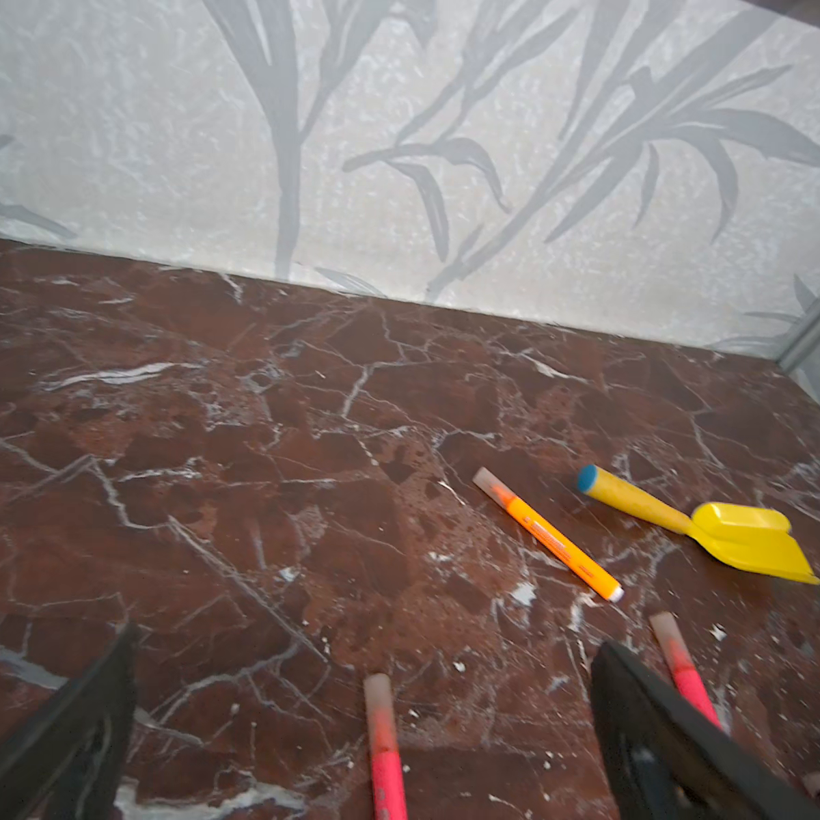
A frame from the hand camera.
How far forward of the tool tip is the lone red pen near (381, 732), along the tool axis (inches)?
3.5 inches along the approach axis.

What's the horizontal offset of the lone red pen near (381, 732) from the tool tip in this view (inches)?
0.4 inches to the right to line up with the lone red pen near (381, 732).

